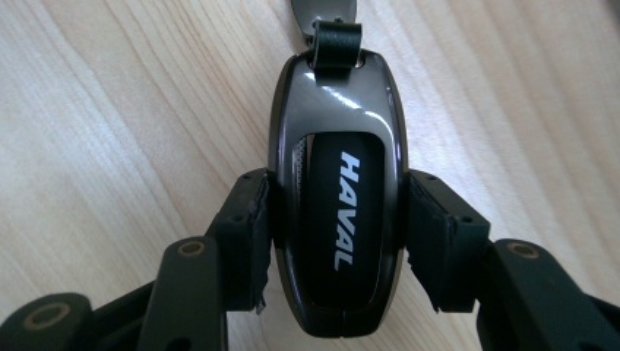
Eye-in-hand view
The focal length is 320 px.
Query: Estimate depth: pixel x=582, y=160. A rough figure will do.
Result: 117 mm.
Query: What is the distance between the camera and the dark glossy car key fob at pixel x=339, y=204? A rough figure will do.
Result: 83 mm.
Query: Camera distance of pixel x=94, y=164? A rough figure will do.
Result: 117 mm.
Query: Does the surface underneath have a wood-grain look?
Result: Yes, it is pale with visible wood grain.
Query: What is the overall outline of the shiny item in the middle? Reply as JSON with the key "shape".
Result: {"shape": "elongated rounded oval"}
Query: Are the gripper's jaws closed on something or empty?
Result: The jaws are closed on an object, one on each side of it.
